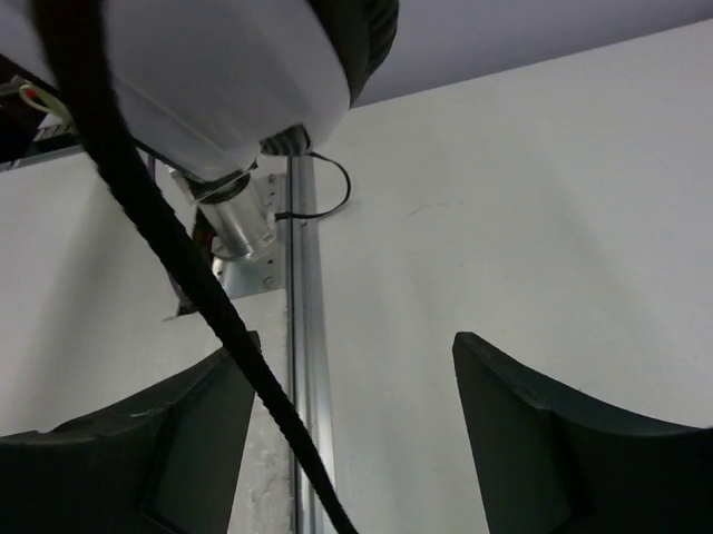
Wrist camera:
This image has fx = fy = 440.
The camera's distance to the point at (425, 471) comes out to 328 millimeters.
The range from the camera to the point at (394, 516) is 313 millimeters.
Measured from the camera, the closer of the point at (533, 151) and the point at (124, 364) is the point at (124, 364).
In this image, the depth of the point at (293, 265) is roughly 490 millimeters.
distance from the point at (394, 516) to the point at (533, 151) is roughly 432 millimeters
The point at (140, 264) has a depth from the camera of 543 millimeters.
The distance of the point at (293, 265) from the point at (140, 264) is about 206 millimeters.
